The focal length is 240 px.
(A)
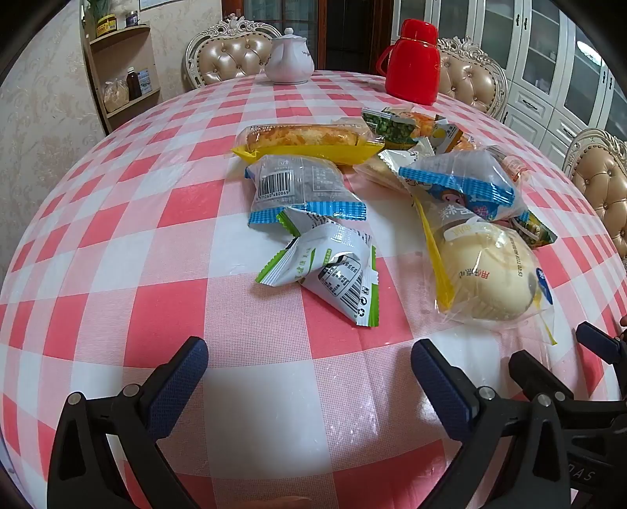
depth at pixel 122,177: 228 millimeters.
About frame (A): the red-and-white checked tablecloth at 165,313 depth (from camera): 123 millimeters.
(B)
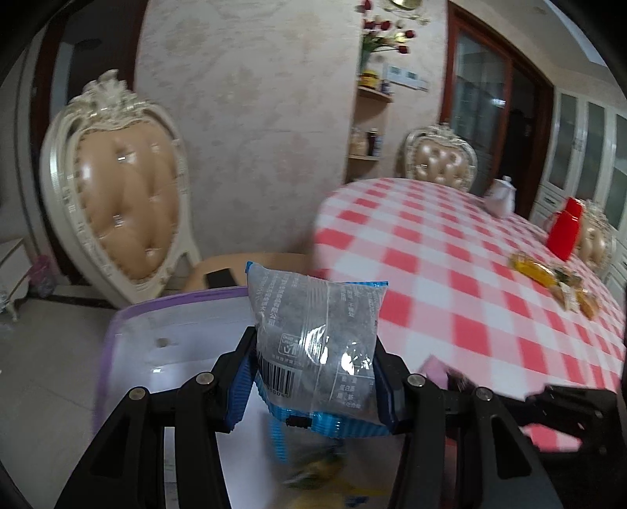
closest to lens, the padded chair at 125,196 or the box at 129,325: The box.
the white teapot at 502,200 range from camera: 626 millimeters.
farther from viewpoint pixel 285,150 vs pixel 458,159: Pixel 458,159.
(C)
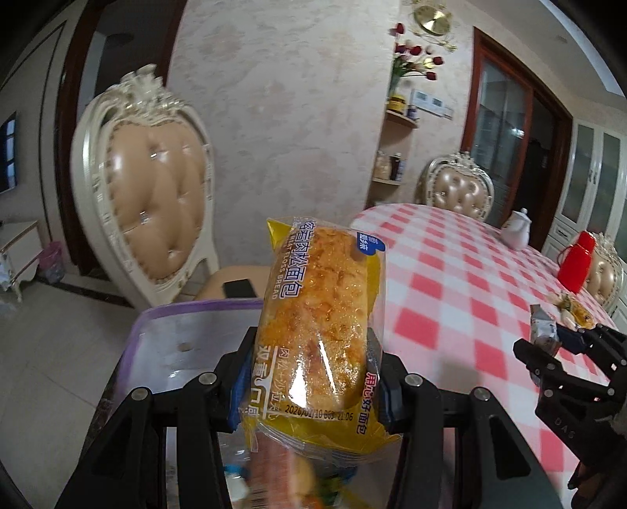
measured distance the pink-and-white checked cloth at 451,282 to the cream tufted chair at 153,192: 565 millimeters.
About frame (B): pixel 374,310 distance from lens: 103 millimeters.
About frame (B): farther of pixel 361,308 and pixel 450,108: Pixel 450,108.
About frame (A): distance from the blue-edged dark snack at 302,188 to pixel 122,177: 265 millimeters.
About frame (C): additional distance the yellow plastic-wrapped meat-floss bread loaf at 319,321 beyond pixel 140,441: 56 millimeters.
